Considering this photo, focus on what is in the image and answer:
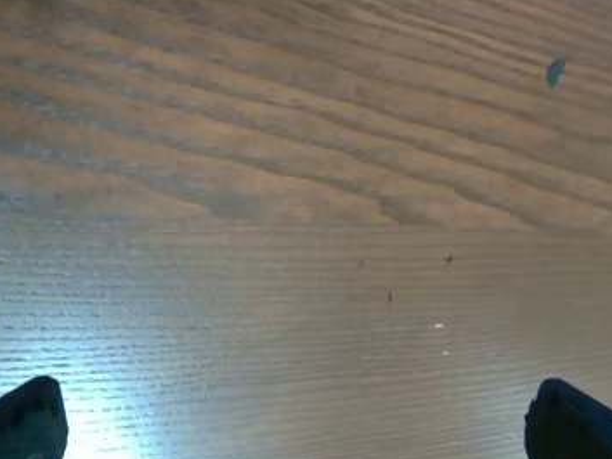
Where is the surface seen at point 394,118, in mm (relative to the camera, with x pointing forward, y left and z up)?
(252, -39, 50)

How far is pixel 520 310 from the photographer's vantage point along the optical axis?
322 mm

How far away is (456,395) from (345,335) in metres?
0.089

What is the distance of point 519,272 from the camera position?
314mm

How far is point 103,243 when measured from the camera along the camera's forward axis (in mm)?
206

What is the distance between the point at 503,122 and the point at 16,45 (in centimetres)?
22.0

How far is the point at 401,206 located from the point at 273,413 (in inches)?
4.41

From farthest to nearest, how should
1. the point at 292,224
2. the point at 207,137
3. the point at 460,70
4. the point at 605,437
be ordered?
the point at 460,70 → the point at 292,224 → the point at 207,137 → the point at 605,437

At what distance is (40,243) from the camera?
7.72 inches

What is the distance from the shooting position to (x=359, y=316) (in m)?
0.269

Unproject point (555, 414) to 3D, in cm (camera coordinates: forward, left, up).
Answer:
(8.8, -3.8, -2.8)

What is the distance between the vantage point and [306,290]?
25.2 centimetres

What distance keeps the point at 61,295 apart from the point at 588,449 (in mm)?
179

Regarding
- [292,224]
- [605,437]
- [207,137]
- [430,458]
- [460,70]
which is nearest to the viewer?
[605,437]

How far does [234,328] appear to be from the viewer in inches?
9.44

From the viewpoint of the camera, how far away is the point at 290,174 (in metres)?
0.235

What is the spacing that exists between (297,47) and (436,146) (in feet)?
0.279

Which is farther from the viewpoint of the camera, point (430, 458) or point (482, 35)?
point (430, 458)

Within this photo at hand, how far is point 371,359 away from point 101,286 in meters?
0.136

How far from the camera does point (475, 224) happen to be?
11.42 inches

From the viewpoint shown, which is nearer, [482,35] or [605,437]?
[605,437]

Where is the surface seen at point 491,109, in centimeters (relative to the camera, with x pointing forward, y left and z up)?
(27.8, -9.1, 5.9)

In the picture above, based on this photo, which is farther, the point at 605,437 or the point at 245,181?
the point at 245,181
